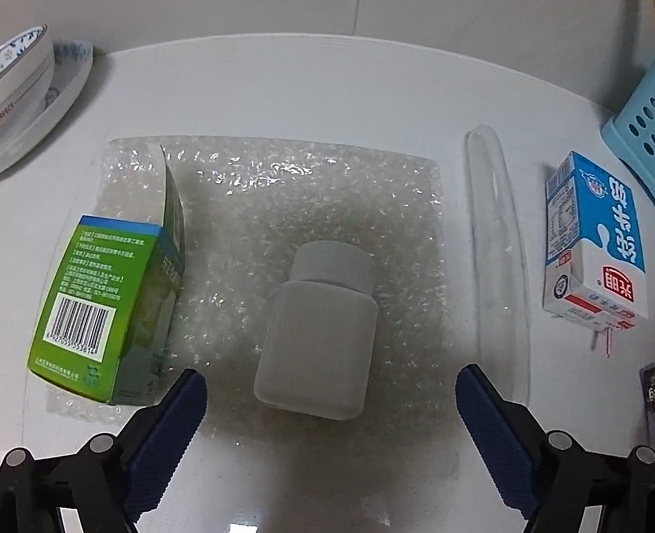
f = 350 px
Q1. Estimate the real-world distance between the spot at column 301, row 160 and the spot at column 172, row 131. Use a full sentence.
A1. The spot at column 301, row 160 and the spot at column 172, row 131 sit about 105 mm from each other.

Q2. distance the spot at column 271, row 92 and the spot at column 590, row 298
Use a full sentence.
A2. Between the spot at column 271, row 92 and the spot at column 590, row 298, the distance is 261 mm.

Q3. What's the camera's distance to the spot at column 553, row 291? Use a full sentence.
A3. The photo places the spot at column 553, row 291 at a depth of 175 mm.

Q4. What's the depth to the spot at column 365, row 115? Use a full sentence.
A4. The range from the camera to the spot at column 365, row 115 is 238 mm.

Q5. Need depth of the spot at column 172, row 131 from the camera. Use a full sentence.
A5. The spot at column 172, row 131 lies at roughly 224 mm from the camera.

